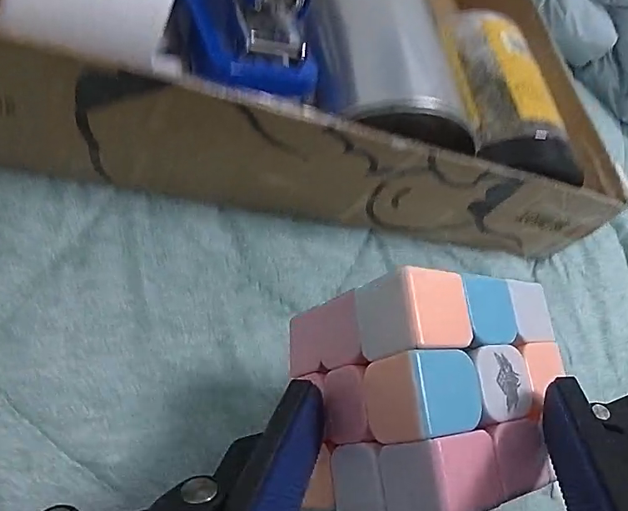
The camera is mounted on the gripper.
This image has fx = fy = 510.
> Straight-line distance, the teal quilt at x=19, y=312 to the pastel puzzle cube at x=436, y=395? Tell me briefly.
6.1 in or so.
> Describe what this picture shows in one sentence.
A gripper's two fingers are around a pastel puzzle cube above a pale teal quilted cloth, with an open cardboard box of assorted items behind it.
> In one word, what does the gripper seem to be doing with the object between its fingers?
Grasping
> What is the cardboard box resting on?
A pale teal quilted cloth
